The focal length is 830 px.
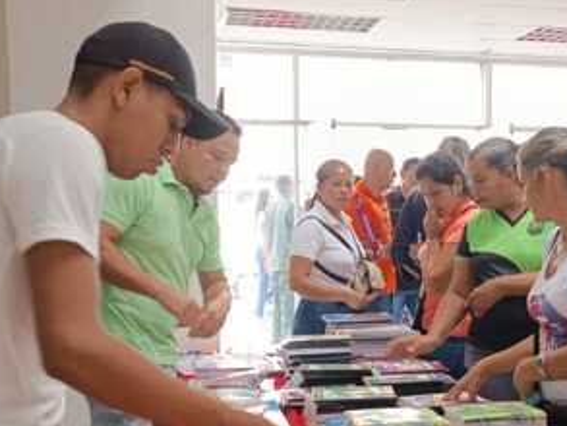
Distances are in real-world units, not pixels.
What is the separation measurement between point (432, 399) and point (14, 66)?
2306mm

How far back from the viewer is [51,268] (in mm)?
1160

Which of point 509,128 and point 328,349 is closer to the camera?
point 328,349

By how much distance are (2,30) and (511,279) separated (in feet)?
8.48

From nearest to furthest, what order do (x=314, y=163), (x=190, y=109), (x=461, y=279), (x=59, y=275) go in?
(x=59, y=275) < (x=190, y=109) < (x=461, y=279) < (x=314, y=163)

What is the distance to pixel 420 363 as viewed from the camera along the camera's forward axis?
2751mm

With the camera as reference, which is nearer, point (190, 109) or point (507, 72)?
point (190, 109)

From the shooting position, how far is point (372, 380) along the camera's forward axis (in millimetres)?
2500

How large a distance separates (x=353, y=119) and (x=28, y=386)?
7461mm

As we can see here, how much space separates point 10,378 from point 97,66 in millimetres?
479

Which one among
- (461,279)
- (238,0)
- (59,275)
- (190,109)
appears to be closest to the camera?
(59,275)

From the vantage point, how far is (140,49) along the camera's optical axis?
4.33ft

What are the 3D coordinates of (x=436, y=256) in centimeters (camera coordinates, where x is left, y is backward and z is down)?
(-66, -352, 19)

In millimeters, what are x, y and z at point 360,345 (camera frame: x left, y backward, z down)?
(-294, -3126, 504)

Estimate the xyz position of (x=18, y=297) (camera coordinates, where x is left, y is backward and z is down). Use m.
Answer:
(0.37, -1.22, 0.12)

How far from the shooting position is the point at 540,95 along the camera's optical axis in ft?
28.9

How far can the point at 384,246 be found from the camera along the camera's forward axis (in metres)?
5.61

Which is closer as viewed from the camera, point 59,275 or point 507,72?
point 59,275

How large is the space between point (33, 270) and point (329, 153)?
24.5 ft

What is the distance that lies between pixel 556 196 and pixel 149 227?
1.22 m

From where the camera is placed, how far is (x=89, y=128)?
1335mm

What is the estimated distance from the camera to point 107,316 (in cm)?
258

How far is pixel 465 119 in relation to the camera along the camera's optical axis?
28.5ft
